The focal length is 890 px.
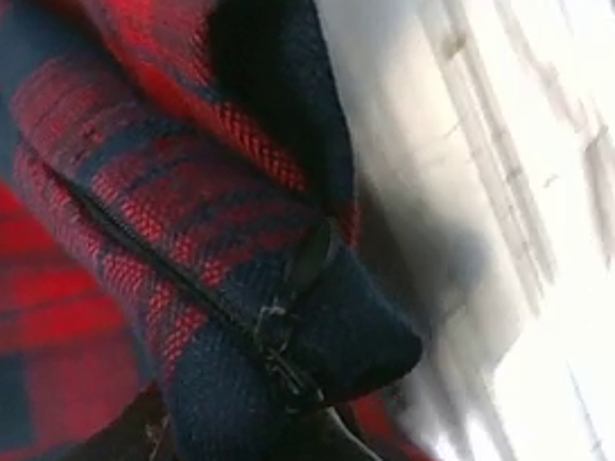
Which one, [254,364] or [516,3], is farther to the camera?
[516,3]

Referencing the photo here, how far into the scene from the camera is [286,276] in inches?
4.66

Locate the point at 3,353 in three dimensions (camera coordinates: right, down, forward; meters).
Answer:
(-0.096, 0.038, 0.271)

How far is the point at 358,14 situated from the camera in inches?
10.61

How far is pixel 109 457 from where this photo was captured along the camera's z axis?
9.4 centimetres

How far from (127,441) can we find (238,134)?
0.182 ft

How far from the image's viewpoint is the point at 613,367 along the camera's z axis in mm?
293

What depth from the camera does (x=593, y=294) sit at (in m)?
0.286

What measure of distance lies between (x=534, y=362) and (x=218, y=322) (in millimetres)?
204

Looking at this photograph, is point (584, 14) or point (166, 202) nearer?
point (166, 202)

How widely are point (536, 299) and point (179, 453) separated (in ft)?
0.689

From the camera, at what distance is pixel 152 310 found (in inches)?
4.80

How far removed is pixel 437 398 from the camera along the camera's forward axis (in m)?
0.311

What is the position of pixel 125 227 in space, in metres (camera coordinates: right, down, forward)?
(-0.028, -0.001, 0.132)

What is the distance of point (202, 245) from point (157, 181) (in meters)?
0.016

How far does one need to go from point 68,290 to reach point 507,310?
0.467ft

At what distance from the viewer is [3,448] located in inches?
10.56

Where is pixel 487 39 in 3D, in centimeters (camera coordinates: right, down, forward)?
(5.3, -5.6, 26.5)

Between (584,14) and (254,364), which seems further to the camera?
(584,14)

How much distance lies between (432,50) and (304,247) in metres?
0.162

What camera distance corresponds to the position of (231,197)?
5.02 inches
